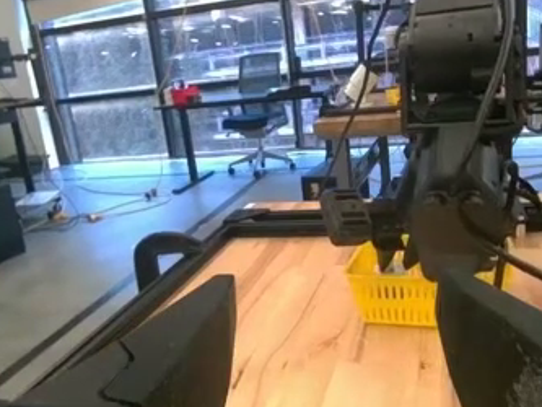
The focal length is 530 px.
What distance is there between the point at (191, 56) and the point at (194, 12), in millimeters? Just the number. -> 379
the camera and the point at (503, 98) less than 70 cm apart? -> Yes.
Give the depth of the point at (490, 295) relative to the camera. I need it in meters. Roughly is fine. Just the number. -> 0.09
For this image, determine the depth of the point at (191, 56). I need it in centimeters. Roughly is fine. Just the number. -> 478
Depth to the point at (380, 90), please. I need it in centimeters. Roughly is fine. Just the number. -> 227
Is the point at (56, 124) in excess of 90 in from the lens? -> Yes.
